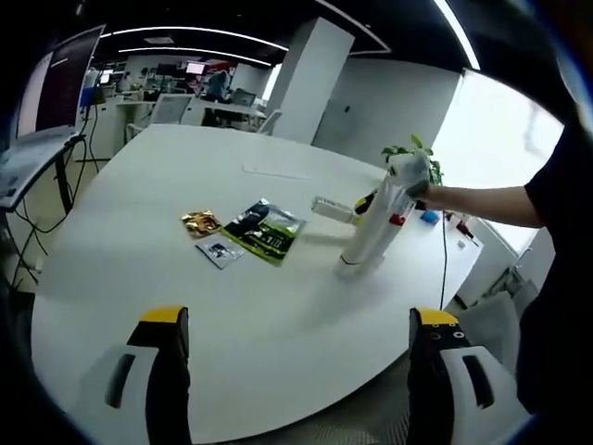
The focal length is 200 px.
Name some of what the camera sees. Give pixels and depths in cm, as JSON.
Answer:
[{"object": "small gold packet", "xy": [199, 222], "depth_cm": 31.5}, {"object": "tall white tube", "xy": [371, 232], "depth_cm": 28.3}]

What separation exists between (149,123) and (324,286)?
5.628ft

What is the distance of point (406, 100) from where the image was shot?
7.212ft

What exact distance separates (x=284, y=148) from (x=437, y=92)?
2.580 m

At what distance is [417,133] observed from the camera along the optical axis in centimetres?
215.7

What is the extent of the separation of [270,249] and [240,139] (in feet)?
2.357

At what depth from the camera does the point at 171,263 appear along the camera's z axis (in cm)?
22.9

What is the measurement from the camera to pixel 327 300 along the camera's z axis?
27.8 cm

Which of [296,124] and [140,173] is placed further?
[296,124]

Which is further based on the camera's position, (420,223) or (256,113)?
(256,113)

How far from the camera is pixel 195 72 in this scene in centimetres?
317.7

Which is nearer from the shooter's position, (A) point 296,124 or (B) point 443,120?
(B) point 443,120

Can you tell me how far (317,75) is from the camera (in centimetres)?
237.9

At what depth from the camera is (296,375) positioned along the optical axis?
171 mm

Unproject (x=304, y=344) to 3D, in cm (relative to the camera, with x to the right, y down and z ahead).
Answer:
(0.5, 14.9, 20.8)

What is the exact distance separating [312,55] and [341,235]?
3028 mm

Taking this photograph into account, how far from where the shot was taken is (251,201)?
16.98 inches

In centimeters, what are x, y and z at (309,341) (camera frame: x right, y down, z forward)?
(1.2, 14.9, 21.3)
